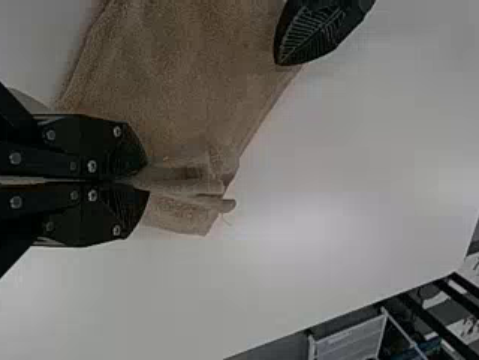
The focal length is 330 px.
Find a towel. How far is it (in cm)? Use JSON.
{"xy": [183, 83], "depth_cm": 29.3}
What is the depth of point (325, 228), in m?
0.454
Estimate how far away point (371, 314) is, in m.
2.109
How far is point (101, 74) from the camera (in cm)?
26.4
